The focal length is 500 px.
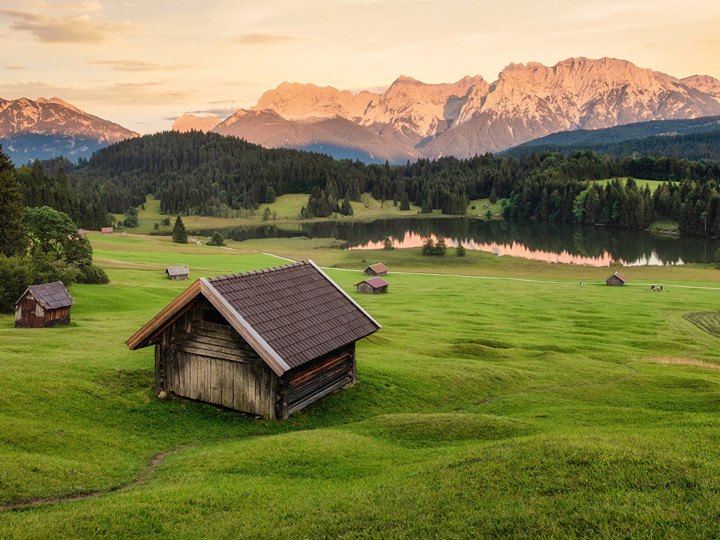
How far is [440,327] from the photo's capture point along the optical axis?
4678 cm

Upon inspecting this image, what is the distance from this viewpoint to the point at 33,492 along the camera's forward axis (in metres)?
12.3

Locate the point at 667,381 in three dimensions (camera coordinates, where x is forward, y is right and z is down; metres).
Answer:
(28.15, 16.28, 5.95)

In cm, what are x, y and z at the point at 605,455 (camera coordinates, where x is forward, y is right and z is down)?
(1189, 552, 421)

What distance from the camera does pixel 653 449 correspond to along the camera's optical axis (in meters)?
12.4

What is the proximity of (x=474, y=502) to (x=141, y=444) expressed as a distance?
40.2ft

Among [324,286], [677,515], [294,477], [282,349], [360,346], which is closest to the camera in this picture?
[677,515]

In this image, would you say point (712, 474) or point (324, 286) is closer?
point (712, 474)

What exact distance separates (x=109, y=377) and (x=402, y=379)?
14.4 m

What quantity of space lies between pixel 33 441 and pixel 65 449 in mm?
1057

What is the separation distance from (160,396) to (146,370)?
3015 mm

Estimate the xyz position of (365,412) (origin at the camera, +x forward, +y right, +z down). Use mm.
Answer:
(22590, 192, 6351)

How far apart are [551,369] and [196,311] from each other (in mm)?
21584

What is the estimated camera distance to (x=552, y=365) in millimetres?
32437

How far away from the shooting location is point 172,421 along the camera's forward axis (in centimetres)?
1987

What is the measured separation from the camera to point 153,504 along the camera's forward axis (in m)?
11.5

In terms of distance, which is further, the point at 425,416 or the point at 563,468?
the point at 425,416

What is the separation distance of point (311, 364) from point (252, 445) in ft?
18.9

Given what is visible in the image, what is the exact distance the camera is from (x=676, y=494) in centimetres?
1008

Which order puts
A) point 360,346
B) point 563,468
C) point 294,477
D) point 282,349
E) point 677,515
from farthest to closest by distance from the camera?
point 360,346 > point 282,349 > point 294,477 > point 563,468 > point 677,515

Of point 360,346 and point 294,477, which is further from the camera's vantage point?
point 360,346

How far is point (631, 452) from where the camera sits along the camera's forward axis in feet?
39.7

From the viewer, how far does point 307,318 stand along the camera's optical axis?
72.9 feet
